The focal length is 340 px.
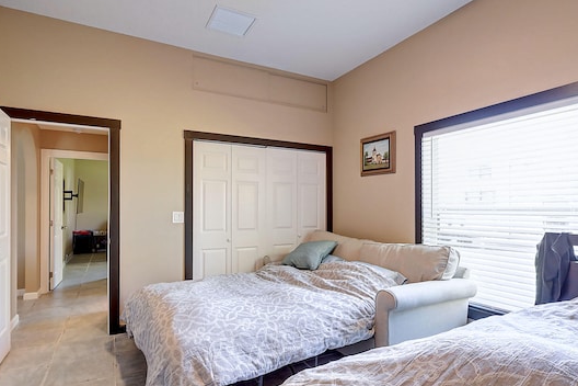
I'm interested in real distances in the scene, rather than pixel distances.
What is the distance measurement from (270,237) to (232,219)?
21.1 inches

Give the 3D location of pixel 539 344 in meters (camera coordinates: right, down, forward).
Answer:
(0.66, 0.40, 0.88)

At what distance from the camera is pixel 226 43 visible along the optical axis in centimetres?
351

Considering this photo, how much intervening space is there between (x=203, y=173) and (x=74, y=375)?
2.09m

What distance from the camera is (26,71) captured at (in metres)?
3.01

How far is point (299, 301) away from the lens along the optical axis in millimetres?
2406

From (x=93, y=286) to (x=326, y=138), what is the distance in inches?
161

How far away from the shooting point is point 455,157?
3.00 metres

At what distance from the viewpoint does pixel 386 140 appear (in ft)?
11.9

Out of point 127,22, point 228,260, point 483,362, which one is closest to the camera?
point 483,362

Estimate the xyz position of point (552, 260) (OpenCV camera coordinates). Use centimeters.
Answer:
(170, 44, 216)

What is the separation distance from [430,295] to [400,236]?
3.59ft

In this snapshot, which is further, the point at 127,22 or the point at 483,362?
the point at 127,22

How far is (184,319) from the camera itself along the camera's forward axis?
202cm

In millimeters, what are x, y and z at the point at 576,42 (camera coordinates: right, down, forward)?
(1868, -977, 2199)

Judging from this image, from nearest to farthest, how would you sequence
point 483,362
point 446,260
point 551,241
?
point 483,362
point 551,241
point 446,260

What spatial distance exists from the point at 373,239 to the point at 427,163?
1.03m

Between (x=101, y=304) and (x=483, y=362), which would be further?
(x=101, y=304)

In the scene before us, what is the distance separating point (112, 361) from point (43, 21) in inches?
119

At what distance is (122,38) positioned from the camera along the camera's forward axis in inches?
133

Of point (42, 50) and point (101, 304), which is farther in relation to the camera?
point (101, 304)

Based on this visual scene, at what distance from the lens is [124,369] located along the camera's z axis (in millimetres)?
2547

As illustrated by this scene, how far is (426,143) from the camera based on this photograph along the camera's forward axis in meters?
3.24
